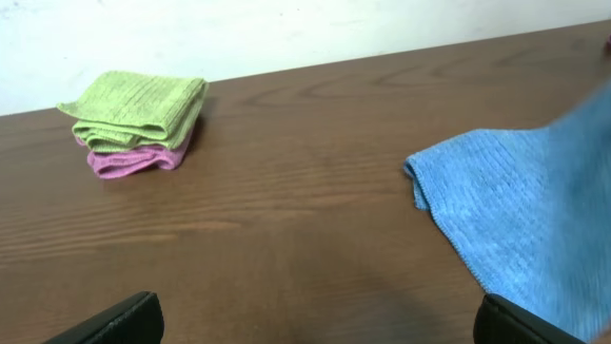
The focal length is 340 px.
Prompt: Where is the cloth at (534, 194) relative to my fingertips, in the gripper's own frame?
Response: 0.204 meters to the right, 0.070 meters down, 0.211 meters forward

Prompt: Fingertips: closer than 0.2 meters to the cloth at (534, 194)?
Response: no

